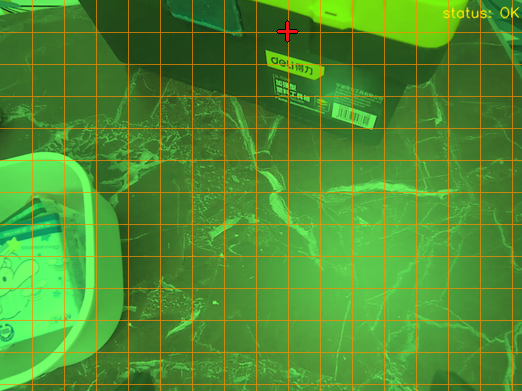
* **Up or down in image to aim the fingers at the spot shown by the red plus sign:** Up.
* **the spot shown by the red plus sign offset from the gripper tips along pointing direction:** 186 mm.
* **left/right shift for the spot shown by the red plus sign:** 4 mm to the left.
